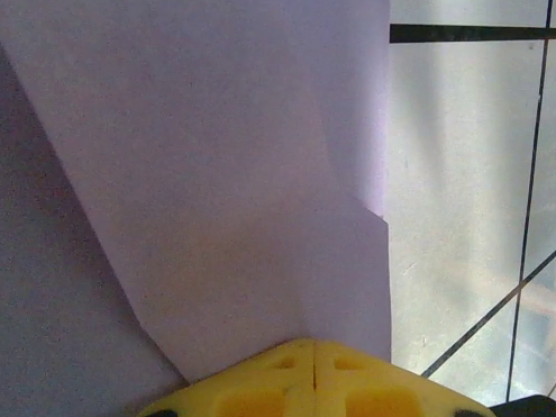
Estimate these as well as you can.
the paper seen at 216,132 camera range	7.0cm
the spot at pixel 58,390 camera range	6.3cm
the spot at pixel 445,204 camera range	12.4cm
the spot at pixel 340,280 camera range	9.9cm
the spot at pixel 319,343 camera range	8.9cm
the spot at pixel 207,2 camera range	6.5cm
